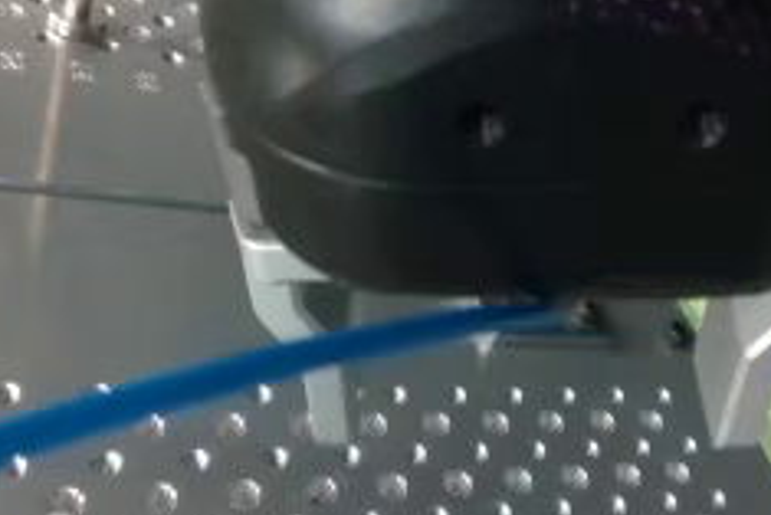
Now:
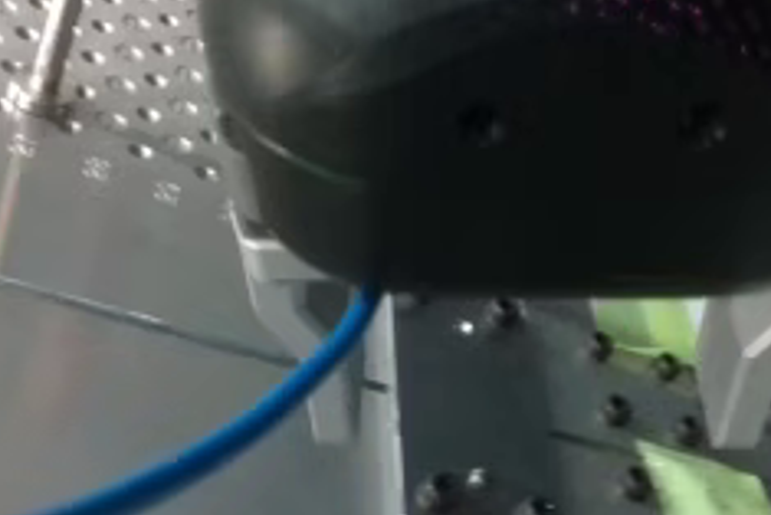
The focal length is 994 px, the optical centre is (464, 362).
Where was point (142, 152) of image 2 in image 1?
[174, 58]
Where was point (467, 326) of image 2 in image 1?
hidden
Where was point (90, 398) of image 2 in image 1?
[229, 279]
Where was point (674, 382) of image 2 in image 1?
hidden
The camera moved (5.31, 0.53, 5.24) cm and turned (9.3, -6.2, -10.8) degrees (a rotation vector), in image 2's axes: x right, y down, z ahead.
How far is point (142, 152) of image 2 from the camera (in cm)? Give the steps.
In image 1: (174, 58)
Lens distortion: small
Without the rotation = (174, 58) rotated by (-9.3, 6.2, 10.8) degrees = (339, 196)
Disparity in x = 339 - 142 = 197 px
Pixels from centre = 339 - 464 = -125 px
Depth = (focal length * move right - pixels from centre * move ahead) / disparity = (994 * 5.31 - (-125) * 5.24) / 197 = (5278.14 - (-655)) / 197 = 5933.14 / 197 = 30.1 cm
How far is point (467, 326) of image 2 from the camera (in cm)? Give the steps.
In image 1: hidden, so can't triangulate
Depth ~ 31.3 cm
